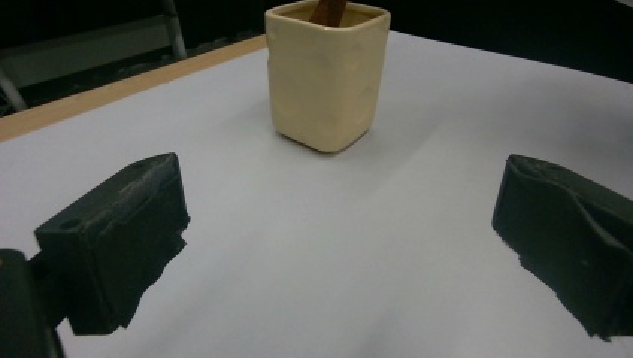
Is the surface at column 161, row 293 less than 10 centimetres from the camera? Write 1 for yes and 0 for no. 0
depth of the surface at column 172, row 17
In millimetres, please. approximately 1504 millimetres
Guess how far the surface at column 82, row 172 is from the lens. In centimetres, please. approximately 26.9 centimetres
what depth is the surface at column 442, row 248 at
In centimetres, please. approximately 22.1 centimetres
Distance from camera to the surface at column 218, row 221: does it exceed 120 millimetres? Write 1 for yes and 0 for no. 1
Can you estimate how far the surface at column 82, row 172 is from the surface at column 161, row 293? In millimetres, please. approximately 150 millimetres
